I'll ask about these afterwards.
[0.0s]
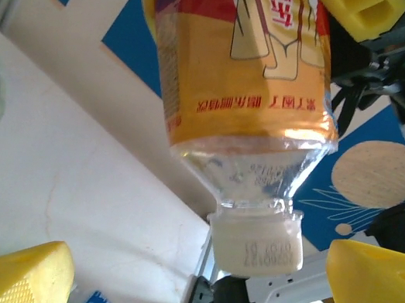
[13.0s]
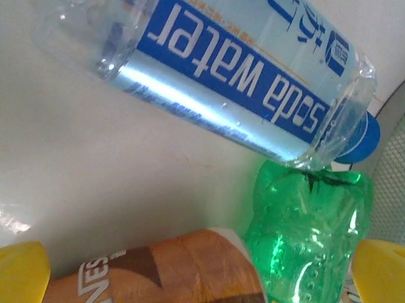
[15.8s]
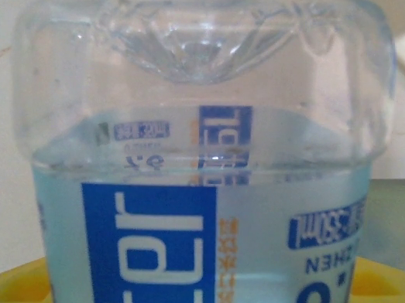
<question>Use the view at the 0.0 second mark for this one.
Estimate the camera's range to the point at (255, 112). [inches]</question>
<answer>It's about 3 inches away.</answer>
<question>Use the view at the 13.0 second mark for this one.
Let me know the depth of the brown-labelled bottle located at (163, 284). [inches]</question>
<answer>Looks like 5 inches.</answer>
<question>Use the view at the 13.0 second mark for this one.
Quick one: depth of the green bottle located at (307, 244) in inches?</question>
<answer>It's roughly 6 inches from the lens.</answer>
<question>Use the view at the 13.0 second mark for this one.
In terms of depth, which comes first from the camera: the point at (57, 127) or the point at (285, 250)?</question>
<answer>Pretty sure it's the point at (57, 127).</answer>
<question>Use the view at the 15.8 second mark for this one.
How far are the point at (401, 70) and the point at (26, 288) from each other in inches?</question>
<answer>approx 19 inches</answer>
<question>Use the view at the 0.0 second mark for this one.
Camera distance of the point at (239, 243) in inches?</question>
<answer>The camera is 4 inches from the point at (239, 243).</answer>
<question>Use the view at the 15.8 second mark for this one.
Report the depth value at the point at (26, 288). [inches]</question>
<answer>3 inches.</answer>
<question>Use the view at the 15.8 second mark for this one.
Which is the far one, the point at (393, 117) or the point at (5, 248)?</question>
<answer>The more distant is the point at (393, 117).</answer>
